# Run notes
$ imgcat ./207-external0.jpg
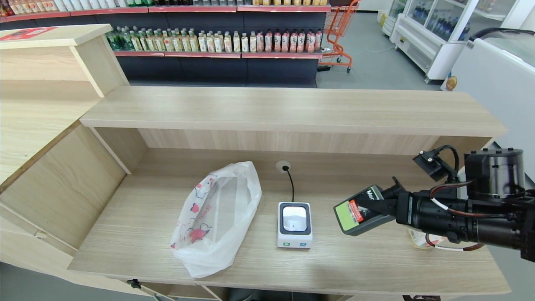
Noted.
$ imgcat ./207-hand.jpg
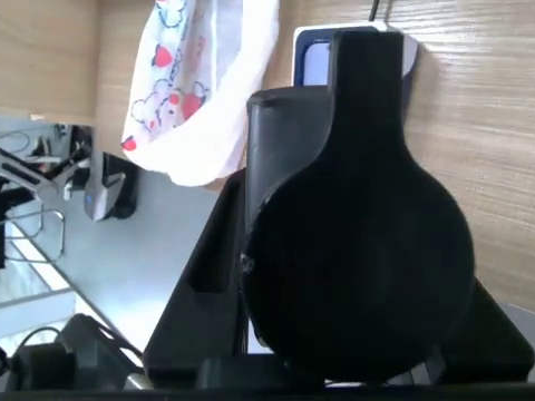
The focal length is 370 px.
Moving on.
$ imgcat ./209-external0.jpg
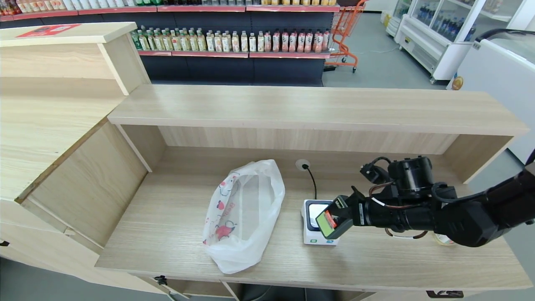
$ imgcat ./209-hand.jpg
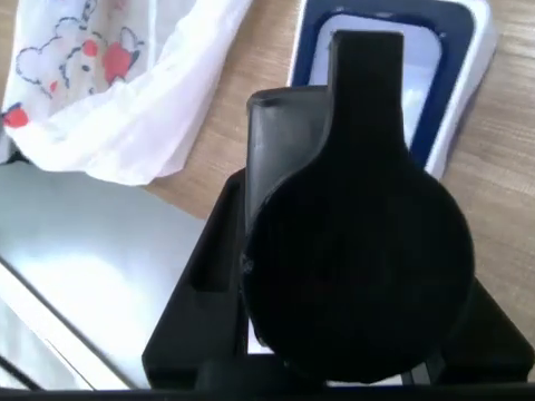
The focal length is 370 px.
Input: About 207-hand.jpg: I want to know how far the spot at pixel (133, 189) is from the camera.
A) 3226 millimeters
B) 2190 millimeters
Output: B)
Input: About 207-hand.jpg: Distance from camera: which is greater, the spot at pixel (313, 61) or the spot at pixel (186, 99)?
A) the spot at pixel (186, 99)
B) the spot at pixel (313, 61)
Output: A)
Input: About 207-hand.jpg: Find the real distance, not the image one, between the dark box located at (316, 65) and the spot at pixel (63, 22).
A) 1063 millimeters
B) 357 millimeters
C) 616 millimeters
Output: C)
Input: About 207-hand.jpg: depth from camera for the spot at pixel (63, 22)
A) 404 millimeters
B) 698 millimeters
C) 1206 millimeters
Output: B)
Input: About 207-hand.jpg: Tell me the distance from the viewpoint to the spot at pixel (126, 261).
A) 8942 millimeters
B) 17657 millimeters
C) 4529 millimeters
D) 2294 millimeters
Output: D)
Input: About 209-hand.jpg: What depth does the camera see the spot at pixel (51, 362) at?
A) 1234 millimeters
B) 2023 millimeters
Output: B)
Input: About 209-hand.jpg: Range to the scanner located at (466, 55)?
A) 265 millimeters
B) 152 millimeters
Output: B)
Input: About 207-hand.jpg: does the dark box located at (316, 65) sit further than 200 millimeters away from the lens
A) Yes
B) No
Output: A)
